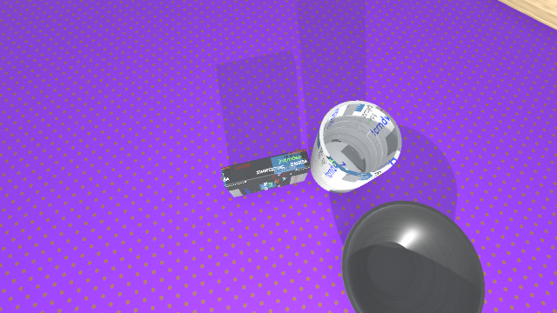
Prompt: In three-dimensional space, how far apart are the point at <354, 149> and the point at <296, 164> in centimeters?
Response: 13 cm

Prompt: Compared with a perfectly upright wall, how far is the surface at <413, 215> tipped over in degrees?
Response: 30 deg

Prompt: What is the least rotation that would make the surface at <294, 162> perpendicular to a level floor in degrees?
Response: 90 deg

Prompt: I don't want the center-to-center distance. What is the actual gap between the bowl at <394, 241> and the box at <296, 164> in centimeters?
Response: 8 cm

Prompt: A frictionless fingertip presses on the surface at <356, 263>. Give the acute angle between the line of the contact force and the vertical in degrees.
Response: 42 deg

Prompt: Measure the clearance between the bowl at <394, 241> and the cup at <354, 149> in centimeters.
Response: 3 cm

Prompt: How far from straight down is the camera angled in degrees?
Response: 18 deg

